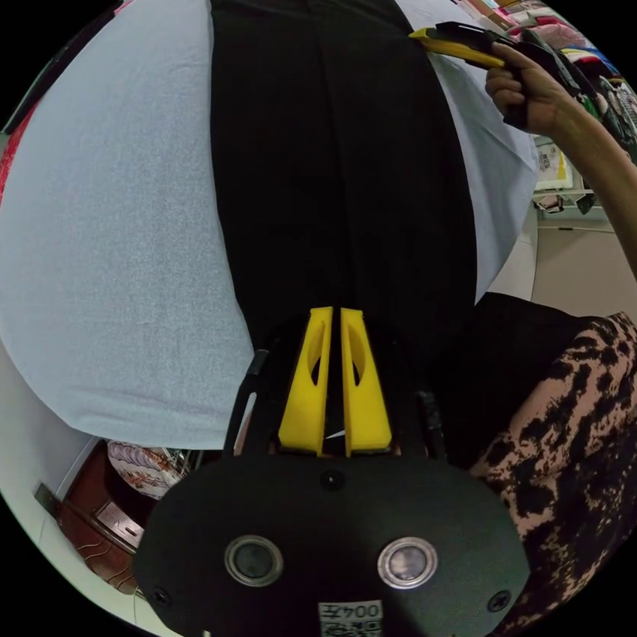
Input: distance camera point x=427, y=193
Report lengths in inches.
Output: around 6.4 in
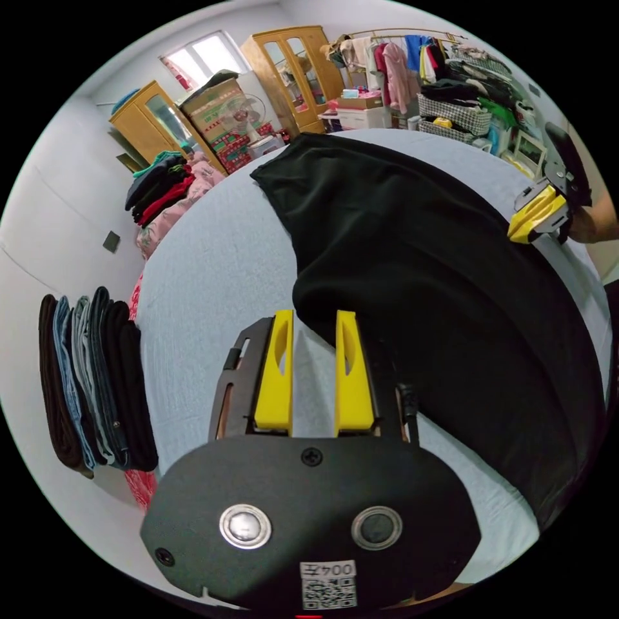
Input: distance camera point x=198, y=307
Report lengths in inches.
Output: around 9.6 in
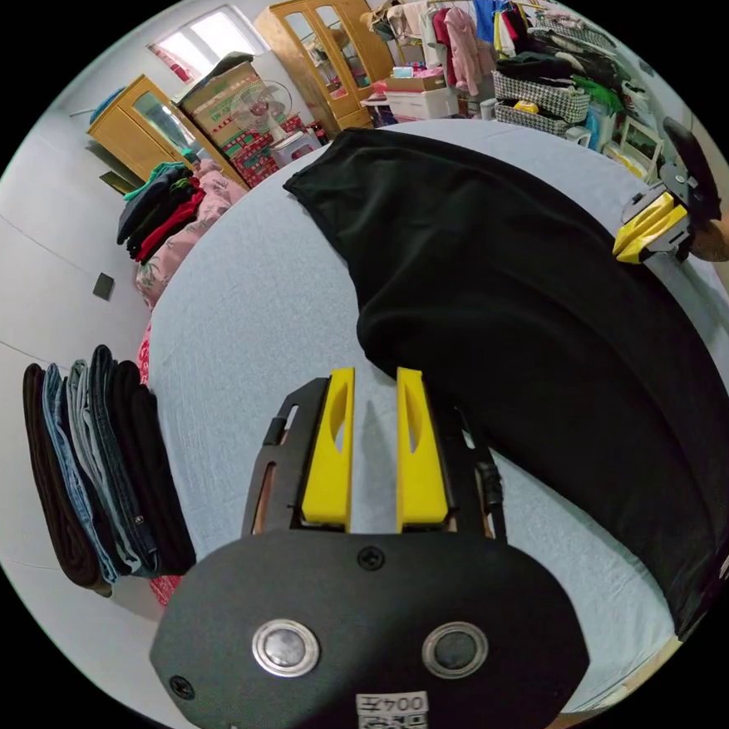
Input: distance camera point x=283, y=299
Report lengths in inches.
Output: around 9.9 in
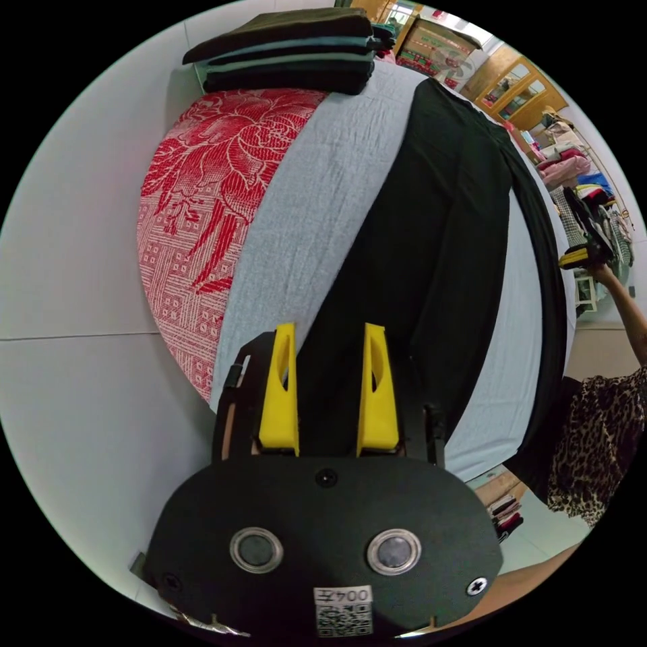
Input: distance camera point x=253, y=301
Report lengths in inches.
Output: around 6.8 in
